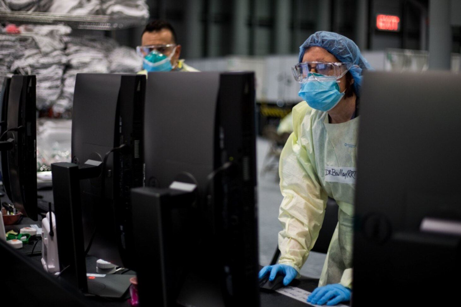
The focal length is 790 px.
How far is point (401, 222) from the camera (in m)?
1.310
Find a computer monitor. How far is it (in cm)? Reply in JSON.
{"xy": [110, 180], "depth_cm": 173.1}
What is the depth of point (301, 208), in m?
2.048
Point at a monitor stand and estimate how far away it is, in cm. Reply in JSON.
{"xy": [75, 234], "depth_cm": 172.5}
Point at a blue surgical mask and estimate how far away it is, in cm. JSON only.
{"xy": [320, 93], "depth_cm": 200.4}
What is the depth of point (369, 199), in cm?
132.0
